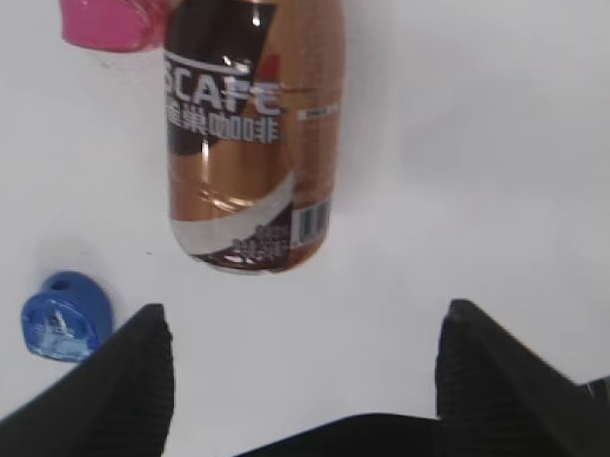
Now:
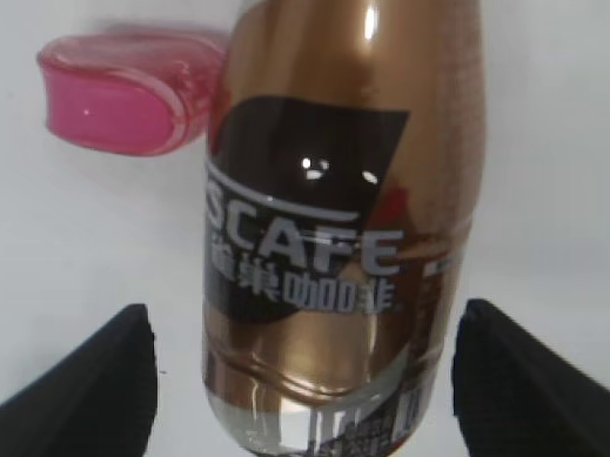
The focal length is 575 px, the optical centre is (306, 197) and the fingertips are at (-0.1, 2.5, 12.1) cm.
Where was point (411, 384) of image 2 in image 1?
[301, 205]
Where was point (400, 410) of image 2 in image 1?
[294, 223]
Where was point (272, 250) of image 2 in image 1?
[200, 99]
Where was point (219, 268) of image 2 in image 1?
[172, 121]
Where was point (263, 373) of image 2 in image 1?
[200, 189]
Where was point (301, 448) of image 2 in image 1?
[227, 246]
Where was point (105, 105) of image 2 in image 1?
[98, 14]
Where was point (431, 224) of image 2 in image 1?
[298, 81]
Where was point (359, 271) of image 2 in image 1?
[253, 111]
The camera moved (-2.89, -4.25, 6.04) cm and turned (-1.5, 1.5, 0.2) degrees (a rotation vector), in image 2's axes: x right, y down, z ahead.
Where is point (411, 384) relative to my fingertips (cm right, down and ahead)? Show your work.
Same point in image 1: (301, 205)
Lens distortion: small
Corrected for the turn = (301, 205) rotated by (1.5, -1.5, -0.2) degrees = (286, 190)
Shift in y = 190 − 384 = -194 px
Pixels from centre = 190 − 197 = -7 px
Depth = (focal length × move down − pixels from centre × move ahead) / shift = (575 × (-4.25) − (-7) × 6.04) / (-194) = (-2443.75 − (-42.28)) / (-194) = -2401.47 / (-194) = 12.4 cm
Right of the camera = (x − centre x) × depth / focal length = (411 − 306) × 12.4 / 575 = 2.3 cm
Down from the camera = (y − centre y) × depth / focal length = (384 − 197) × 12.4 / 575 = 4.0 cm
Offset = (right, down, depth) − fingertips = (2.3, 4.0, 12.4) − (-0.1, 2.5, 12.1) = (2.4, 1.5, 0.3) cm
Between the fingers? maybe
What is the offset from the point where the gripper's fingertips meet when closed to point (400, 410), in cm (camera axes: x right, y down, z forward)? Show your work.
Same point in image 1: (294, 223)
Lens distortion: small
Corrected for the turn = (294, 223) rotated by (1.5, -1.5, -0.2) degrees = (279, 208)
Shift in y = 208 − 410 = -202 px
Pixels from centre = 208 − 197 = 11 px
Depth = (focal length × move down − pixels from centre × move ahead) / shift = (575 × (-4.25) − 11 × 6.04) / (-202) = (-2443.75 − 66.44) / (-202) = -2510.19 / (-202) = 12.4 cm
Right of the camera = (x − centre x) × depth / focal length = (400 − 306) × 12.4 / 575 = 2.0 cm
Down from the camera = (y − centre y) × depth / focal length = (410 − 197) × 12.4 / 575 = 4.6 cm
Offset = (right, down, depth) − fingertips = (2.0, 4.6, 12.4) − (-0.1, 2.5, 12.1) = (2.1, 2.1, 0.3) cm
Between the fingers? no
